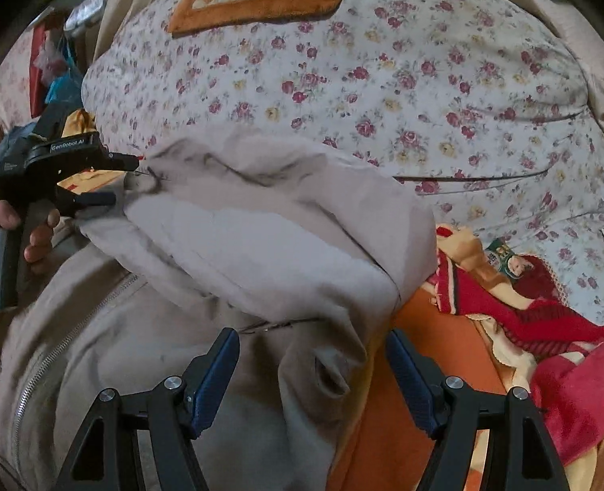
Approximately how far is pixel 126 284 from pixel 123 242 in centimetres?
3.6

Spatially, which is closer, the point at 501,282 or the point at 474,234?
the point at 501,282

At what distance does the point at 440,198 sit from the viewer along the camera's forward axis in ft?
1.002

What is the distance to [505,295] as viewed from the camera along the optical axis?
0.680ft

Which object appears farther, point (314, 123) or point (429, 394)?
point (314, 123)

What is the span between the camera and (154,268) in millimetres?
164

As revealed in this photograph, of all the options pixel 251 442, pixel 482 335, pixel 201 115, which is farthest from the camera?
pixel 201 115

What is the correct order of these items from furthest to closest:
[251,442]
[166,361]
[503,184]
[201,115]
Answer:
[201,115] > [503,184] > [166,361] > [251,442]

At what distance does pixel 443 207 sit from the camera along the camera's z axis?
1.010ft

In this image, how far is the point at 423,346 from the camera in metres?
0.169

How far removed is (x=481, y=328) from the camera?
7.26 inches

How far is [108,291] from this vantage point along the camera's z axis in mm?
165

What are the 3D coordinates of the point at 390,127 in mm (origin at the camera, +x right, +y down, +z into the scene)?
(123, -170, 308)

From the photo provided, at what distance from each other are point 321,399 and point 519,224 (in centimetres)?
37.8

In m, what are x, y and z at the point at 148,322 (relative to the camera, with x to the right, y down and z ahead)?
(-0.112, 0.053, 0.148)

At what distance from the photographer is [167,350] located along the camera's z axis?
5.21 inches

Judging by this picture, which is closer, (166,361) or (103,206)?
(166,361)

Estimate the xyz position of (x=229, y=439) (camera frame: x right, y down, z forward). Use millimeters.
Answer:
(-38, 97, 94)

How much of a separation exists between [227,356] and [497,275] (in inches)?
11.78

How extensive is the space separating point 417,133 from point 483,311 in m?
0.248

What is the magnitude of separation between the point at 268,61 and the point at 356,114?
0.615 feet

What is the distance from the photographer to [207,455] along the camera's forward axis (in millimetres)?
85

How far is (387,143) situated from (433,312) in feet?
0.761
